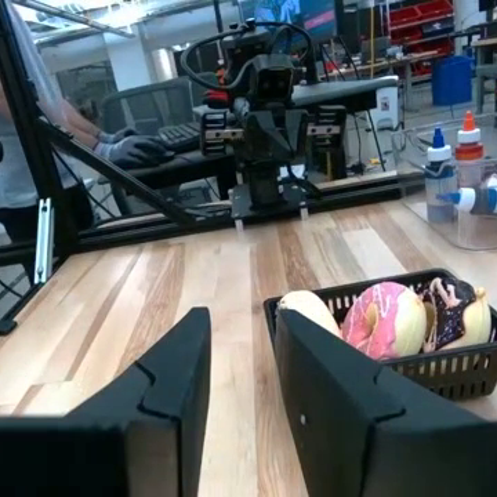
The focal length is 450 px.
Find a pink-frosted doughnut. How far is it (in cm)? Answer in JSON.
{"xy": [384, 325], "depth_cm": 31.3}
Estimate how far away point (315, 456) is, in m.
0.079
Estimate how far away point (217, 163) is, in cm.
113.3
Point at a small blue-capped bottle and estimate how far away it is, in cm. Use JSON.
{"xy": [439, 170], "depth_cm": 55.4}
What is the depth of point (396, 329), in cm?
30.5
